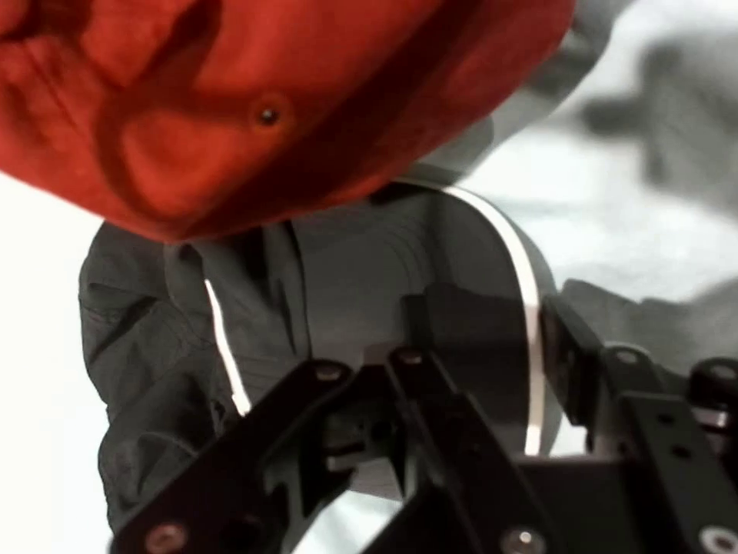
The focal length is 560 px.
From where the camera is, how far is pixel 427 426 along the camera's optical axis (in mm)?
95

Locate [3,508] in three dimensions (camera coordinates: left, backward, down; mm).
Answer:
(246, -388, 156)

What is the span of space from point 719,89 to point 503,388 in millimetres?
103

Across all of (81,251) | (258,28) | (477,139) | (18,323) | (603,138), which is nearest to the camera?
(258,28)

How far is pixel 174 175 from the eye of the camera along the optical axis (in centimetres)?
10.3

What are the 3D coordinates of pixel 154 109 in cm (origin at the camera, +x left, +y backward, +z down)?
(3.8, -10.1, -3.0)

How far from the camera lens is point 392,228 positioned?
18.9 cm

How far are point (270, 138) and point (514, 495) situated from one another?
0.231 feet

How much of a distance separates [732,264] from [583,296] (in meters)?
0.041

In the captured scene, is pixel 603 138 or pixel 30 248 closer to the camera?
pixel 603 138

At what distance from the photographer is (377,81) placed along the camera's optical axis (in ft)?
0.359

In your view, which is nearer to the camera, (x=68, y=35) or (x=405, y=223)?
(x=68, y=35)

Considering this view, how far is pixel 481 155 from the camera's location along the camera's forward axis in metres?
0.191

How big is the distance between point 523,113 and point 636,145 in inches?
1.43

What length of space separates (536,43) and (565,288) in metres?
0.078

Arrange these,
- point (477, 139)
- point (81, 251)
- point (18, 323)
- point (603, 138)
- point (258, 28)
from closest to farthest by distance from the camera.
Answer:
point (258, 28) < point (603, 138) < point (477, 139) < point (81, 251) < point (18, 323)

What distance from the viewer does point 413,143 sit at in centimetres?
14.3

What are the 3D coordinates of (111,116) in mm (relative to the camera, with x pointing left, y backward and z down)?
(46, -102, -28)

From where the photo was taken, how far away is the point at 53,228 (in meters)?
0.322

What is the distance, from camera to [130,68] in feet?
0.328

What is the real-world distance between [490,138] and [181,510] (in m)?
0.149

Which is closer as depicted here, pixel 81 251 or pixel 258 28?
pixel 258 28

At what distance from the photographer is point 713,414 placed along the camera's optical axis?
0.375 feet
